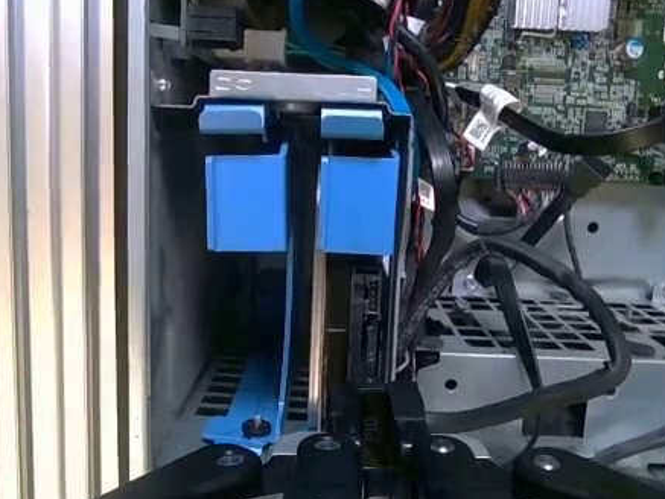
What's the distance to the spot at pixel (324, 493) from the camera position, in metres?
0.095 metres
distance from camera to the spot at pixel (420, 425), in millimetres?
132 millimetres
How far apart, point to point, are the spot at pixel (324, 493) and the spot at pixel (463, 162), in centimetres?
22.1 centimetres
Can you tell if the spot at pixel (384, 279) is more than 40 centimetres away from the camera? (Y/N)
N
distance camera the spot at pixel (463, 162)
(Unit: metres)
0.290 metres
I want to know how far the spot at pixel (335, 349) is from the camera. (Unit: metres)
0.174 metres
